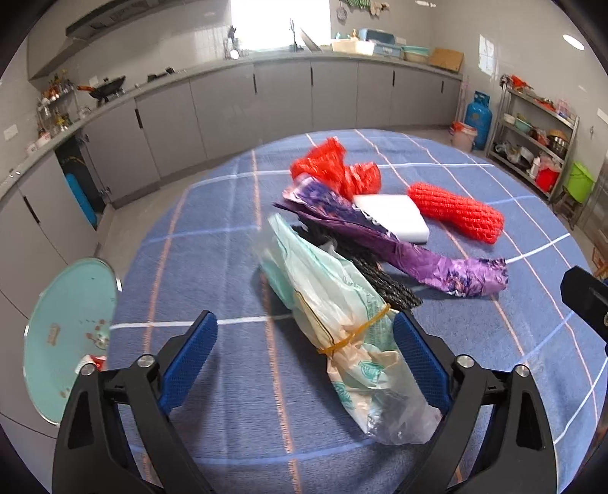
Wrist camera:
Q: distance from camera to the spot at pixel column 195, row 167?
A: The range from the camera to the spot at pixel column 195, row 167 is 151.3 cm.
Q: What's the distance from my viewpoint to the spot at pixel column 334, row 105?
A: Looking through the camera, the spot at pixel column 334, row 105 is about 162.5 cm away.
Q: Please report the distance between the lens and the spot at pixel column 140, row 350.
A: The spot at pixel column 140, row 350 is at a depth of 12.2 cm.
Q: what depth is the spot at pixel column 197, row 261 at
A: The camera is separated from the spot at pixel column 197, row 261 by 18.0 cm.
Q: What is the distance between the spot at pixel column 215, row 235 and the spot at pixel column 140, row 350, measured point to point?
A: Measured point to point, the spot at pixel column 215, row 235 and the spot at pixel column 140, row 350 are 11.9 cm apart.
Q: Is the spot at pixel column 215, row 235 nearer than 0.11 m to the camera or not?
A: Nope.
